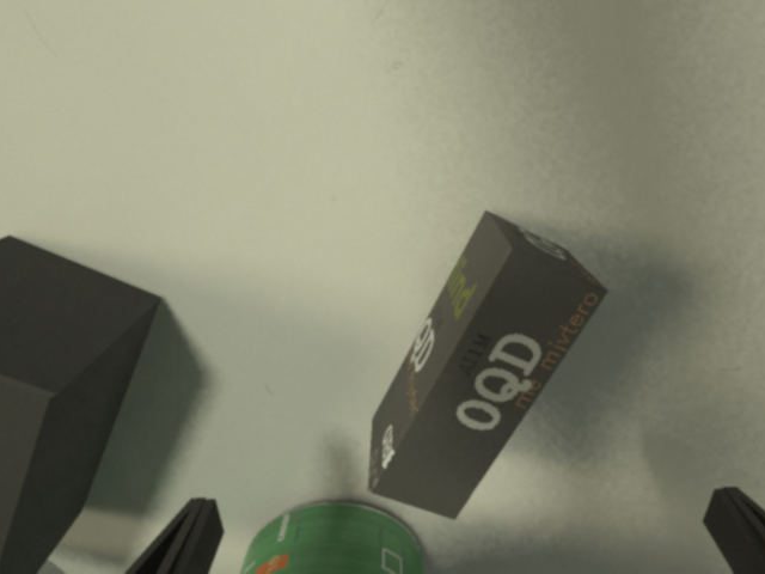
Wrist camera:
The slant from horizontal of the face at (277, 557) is 90 deg.
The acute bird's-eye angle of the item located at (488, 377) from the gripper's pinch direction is 64 deg.
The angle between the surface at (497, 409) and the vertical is 90 deg.
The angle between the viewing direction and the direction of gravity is 22 deg.
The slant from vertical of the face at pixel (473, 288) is 0 deg.
